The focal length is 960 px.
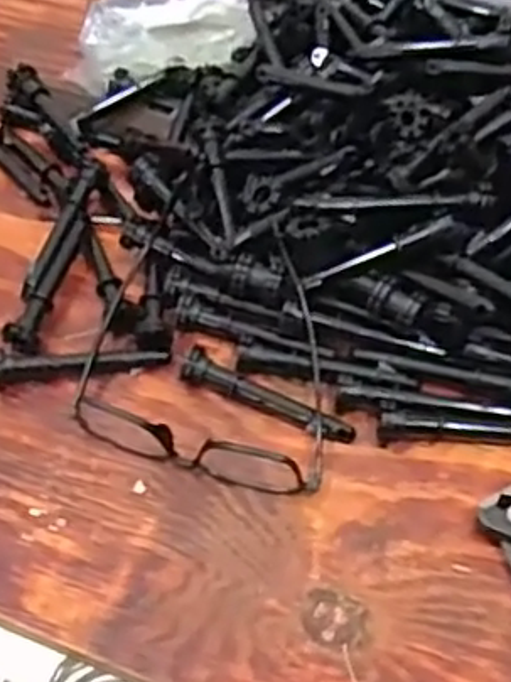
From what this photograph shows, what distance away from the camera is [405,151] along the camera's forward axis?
55.7cm

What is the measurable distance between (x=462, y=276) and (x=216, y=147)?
0.554 feet

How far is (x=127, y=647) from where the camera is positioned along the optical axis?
418mm

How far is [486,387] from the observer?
1.623 feet

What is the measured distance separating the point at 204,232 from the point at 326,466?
0.541ft

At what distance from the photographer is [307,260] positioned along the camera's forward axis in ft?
1.723

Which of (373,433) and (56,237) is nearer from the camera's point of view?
(373,433)

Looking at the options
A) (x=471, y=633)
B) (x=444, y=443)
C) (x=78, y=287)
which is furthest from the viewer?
(x=78, y=287)

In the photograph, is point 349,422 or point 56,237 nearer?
point 349,422

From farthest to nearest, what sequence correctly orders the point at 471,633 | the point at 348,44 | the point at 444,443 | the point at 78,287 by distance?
the point at 348,44, the point at 78,287, the point at 444,443, the point at 471,633

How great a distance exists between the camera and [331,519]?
18.00 inches

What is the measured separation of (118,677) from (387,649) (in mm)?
118

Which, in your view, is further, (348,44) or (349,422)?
(348,44)

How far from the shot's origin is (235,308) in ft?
1.734

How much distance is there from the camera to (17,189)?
62.2 centimetres

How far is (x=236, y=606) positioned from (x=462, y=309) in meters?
0.188

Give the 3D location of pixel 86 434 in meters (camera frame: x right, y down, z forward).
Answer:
(-0.087, 0.049, 0.490)

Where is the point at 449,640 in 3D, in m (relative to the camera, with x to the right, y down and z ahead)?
(0.084, 0.130, 0.416)

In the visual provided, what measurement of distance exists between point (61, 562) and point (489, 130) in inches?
12.98

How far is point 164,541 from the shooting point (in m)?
0.453

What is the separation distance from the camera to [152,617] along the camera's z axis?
16.87 inches

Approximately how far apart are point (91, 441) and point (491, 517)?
0.655 feet

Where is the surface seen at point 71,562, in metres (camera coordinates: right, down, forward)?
(-0.087, 0.105, 0.446)
